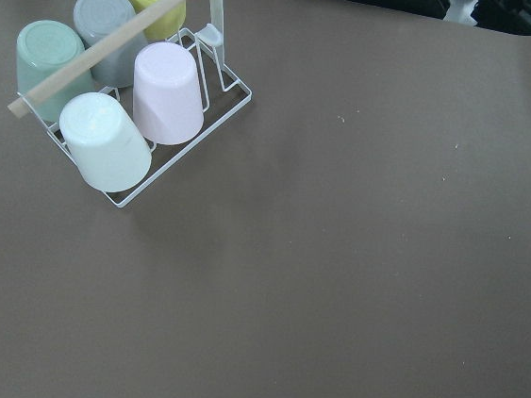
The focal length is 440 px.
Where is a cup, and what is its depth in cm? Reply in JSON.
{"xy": [109, 152], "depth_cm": 40.8}
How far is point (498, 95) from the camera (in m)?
0.65
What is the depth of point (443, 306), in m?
0.56
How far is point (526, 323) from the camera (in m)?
0.57
